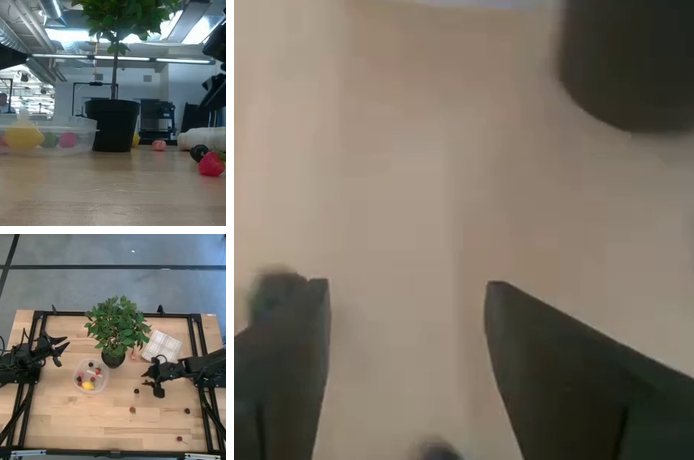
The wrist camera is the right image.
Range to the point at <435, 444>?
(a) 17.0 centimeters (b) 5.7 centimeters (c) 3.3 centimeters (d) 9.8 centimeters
(a) 17.0 centimeters

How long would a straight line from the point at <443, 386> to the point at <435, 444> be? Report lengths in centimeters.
2.0 centimeters

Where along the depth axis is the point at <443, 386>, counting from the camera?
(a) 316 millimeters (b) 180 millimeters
(b) 180 millimeters

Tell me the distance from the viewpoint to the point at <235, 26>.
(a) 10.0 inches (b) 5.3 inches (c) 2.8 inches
(a) 10.0 inches

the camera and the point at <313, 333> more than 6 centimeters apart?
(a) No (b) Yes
(b) Yes

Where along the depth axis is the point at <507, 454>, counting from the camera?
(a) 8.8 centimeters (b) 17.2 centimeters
(b) 17.2 centimeters

